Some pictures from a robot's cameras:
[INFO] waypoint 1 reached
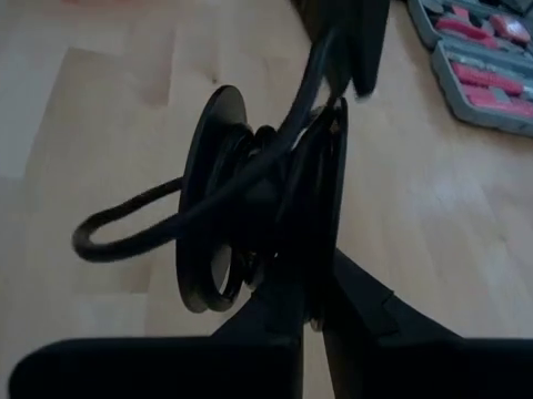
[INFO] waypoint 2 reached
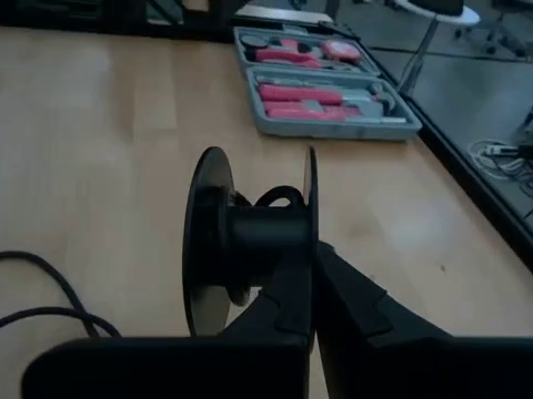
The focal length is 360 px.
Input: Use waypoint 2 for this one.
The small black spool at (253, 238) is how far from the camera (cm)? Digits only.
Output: 12.0
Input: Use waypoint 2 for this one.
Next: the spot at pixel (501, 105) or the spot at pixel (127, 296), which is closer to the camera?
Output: spot at pixel (127, 296)
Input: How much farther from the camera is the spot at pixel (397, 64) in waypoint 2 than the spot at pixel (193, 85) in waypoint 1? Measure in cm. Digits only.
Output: 231.4
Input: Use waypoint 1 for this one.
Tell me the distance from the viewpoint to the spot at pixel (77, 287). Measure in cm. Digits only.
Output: 20.8
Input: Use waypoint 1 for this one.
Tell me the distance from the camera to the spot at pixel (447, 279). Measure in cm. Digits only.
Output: 27.7
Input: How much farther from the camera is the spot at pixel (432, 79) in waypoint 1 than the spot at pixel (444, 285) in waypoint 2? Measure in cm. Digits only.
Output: 13.5
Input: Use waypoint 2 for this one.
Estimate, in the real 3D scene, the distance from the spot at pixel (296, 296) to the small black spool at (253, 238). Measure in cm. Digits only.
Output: 5.0
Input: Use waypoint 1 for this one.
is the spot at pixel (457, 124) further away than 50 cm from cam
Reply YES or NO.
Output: NO.
